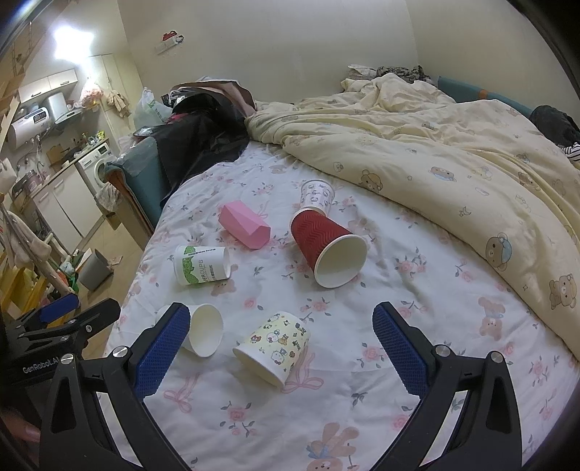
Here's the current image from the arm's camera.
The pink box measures 58mm across.
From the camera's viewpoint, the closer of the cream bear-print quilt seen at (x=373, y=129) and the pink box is the pink box.
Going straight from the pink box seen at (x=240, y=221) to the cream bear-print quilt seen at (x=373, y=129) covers 506mm.
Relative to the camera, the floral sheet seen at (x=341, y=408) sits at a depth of 189mm.
